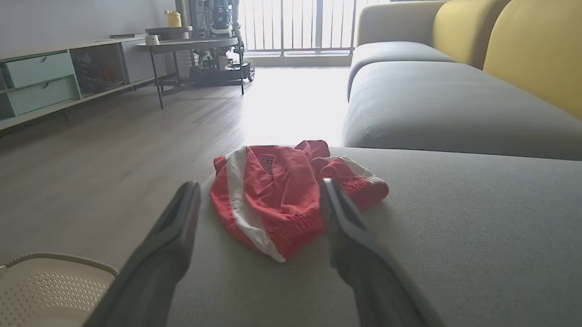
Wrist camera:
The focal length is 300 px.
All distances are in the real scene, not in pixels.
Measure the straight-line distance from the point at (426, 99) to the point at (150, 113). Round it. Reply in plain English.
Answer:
Measured in 3D, the distance from the point at (426, 99) to the point at (150, 113) is 6 feet.
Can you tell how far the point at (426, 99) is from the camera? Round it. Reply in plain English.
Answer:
The distance from the camera to the point at (426, 99) is 3 feet.
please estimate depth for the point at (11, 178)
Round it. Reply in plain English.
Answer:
From the viewpoint of this photo, the point at (11, 178) is 4 feet away.
